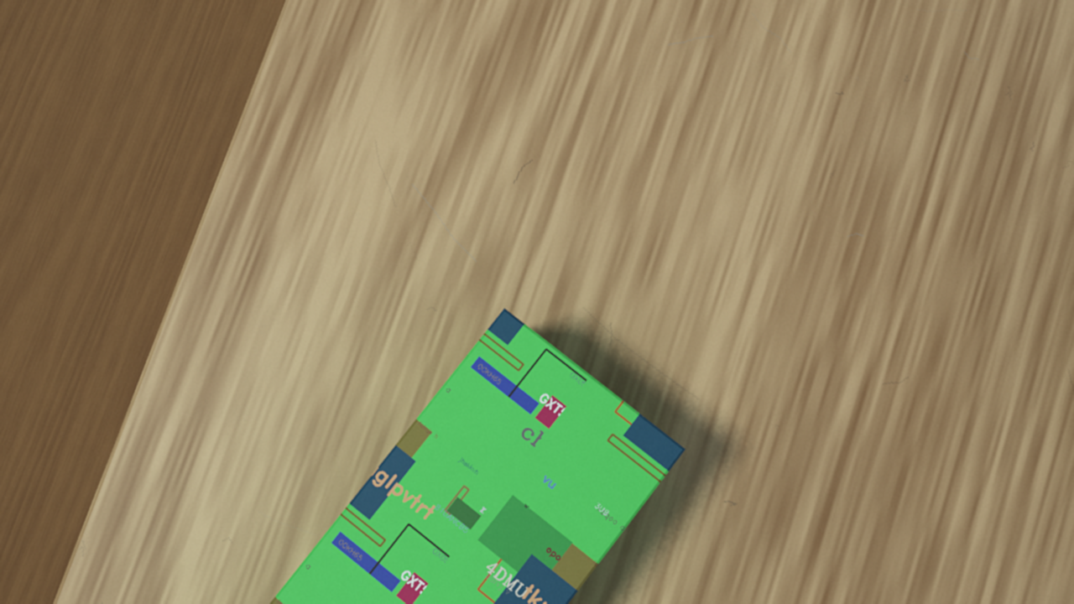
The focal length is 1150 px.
Depth to the spot at 352,504, please. Use cm.
36 centimeters
Which one's nearer, the spot at 1031,346 or the spot at 534,413?
the spot at 534,413
Has the spot at 784,83 got more than 19 centimeters of space between it and the camera?
yes
Which is closer to the camera if you compare the spot at 565,492 and the spot at 633,180?
the spot at 565,492
Now find how far the spot at 534,413 is from the spot at 352,504. Use cm.
6 centimeters
From the camera, how far is the spot at 976,591 in cm?
42 centimeters
